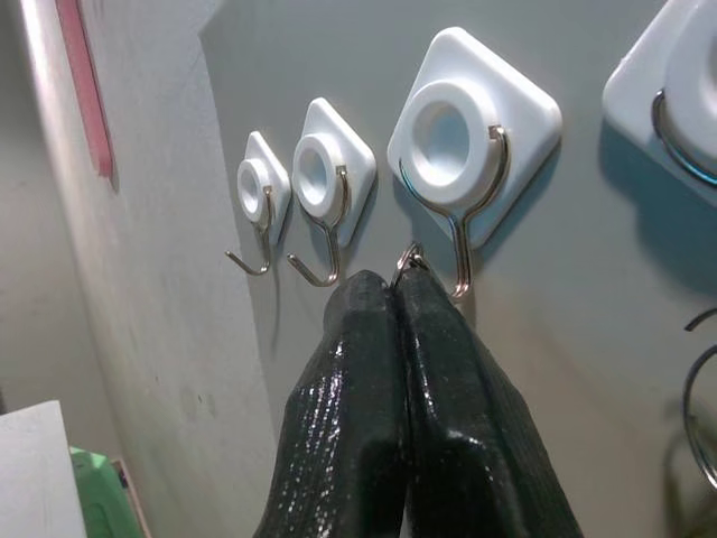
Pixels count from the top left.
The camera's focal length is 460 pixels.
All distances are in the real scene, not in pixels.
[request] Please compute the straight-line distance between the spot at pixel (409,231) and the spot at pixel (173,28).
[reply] ~23.1 centimeters.
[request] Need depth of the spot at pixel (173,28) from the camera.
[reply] ~27.2 centimeters.
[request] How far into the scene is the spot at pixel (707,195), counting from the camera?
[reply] ~7.0 centimeters.
